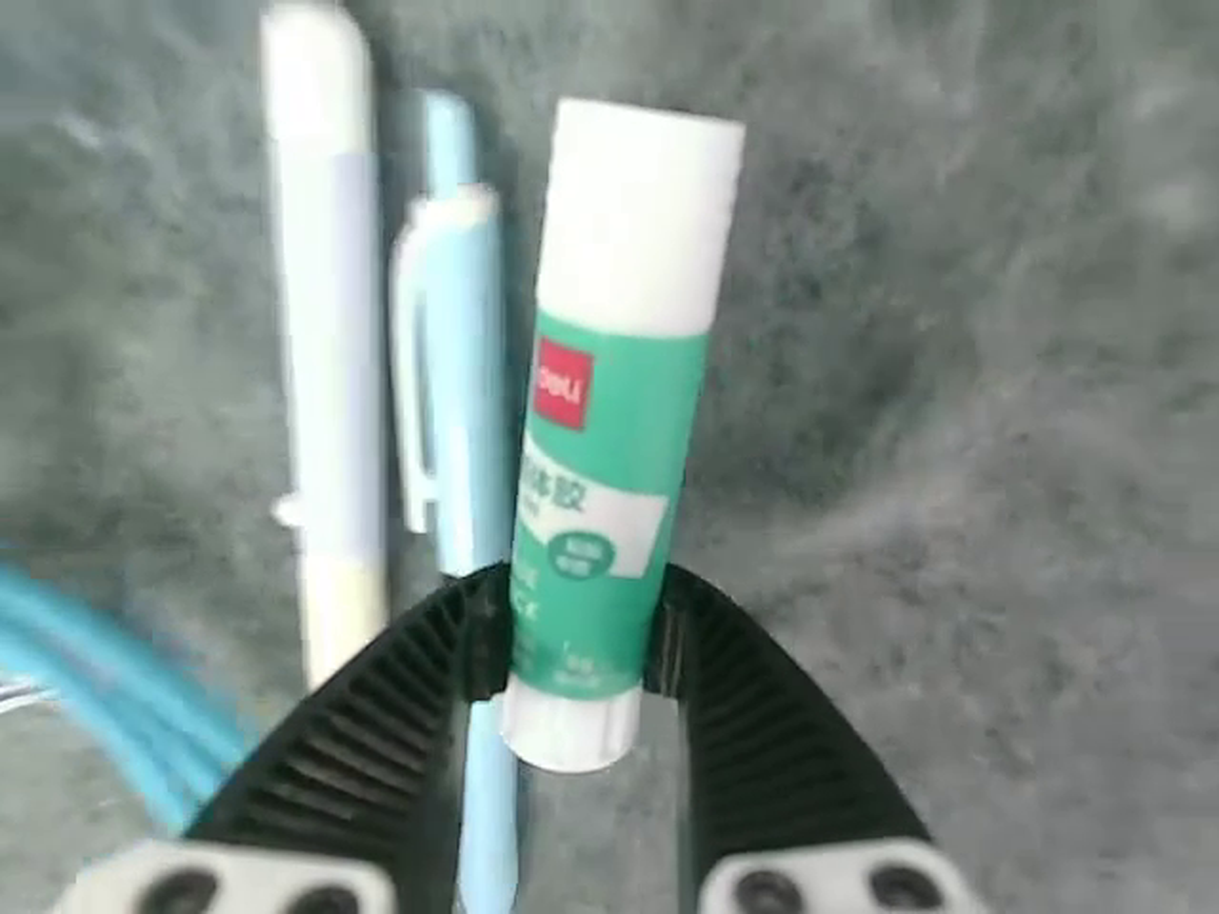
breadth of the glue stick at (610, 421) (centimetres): 2.1
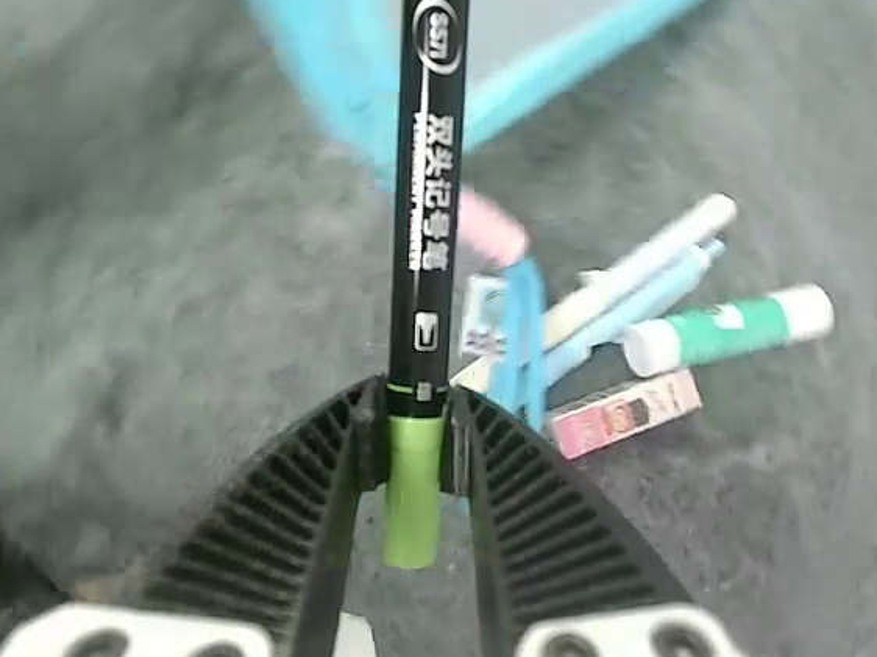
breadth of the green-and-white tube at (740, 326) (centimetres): 2.0
